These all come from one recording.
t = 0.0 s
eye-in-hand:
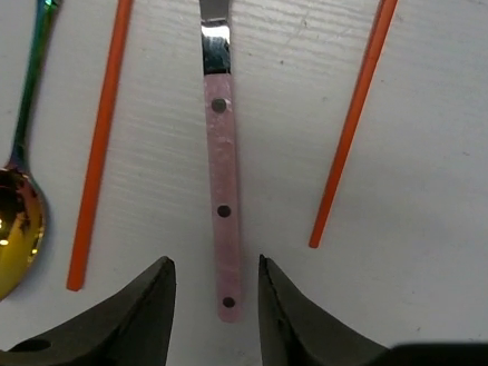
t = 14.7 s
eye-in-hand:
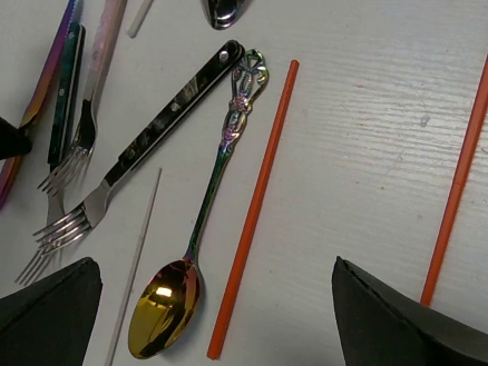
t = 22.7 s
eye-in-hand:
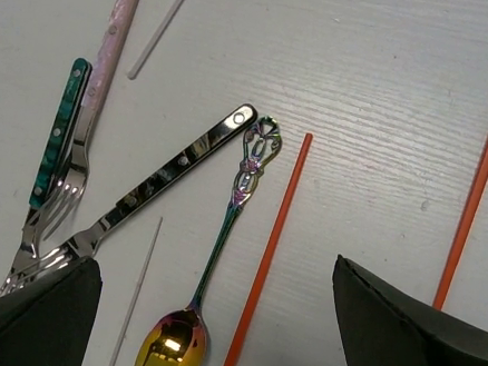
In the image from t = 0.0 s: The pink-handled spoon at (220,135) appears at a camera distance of 18.8 cm.
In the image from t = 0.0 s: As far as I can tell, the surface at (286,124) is 19.3 cm from the camera.
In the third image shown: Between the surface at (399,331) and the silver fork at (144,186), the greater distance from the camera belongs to the silver fork at (144,186).
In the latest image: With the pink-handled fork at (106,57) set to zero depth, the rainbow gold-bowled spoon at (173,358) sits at -5.6 cm.
